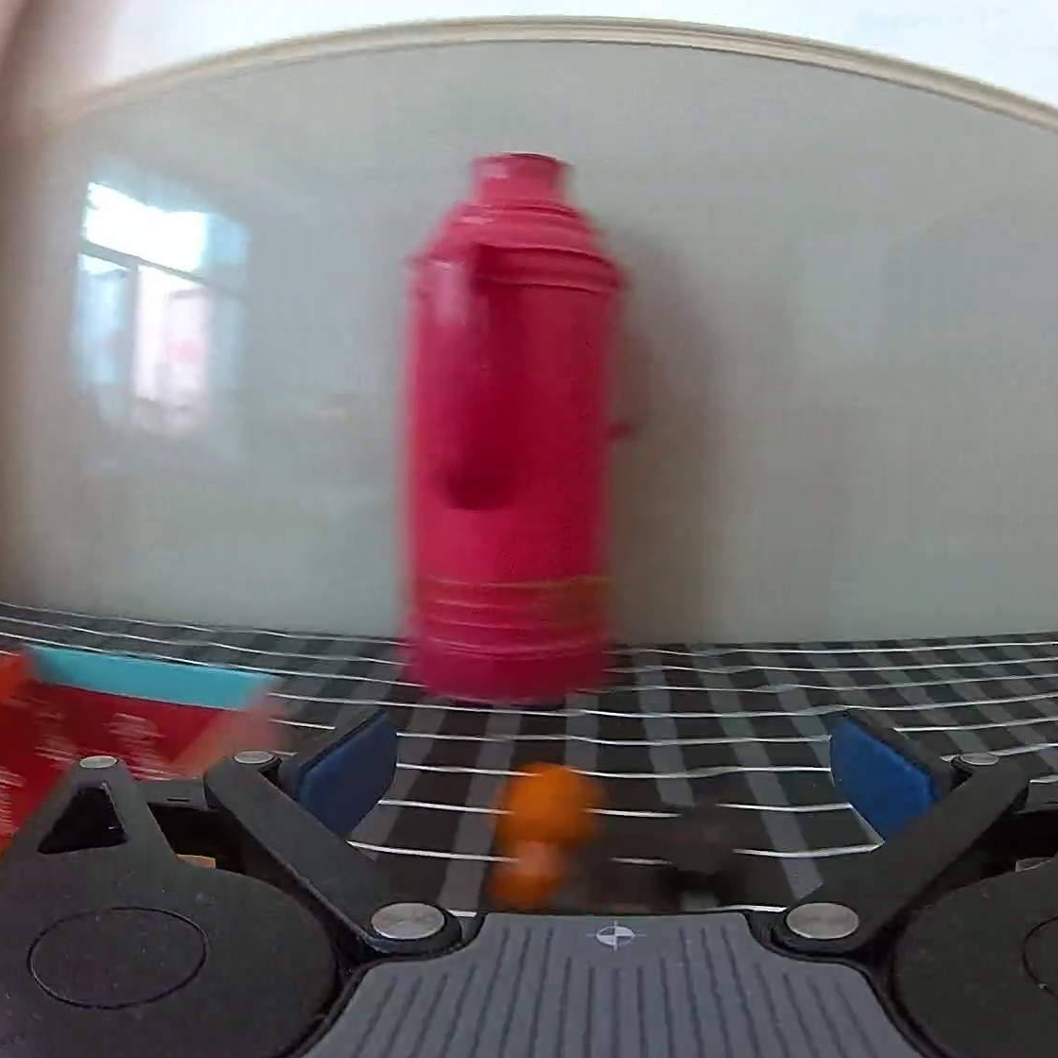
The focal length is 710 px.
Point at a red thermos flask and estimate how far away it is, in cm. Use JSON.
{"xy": [513, 280], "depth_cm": 38.5}
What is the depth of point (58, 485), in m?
0.528
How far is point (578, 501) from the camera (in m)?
0.438
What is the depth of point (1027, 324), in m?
0.559
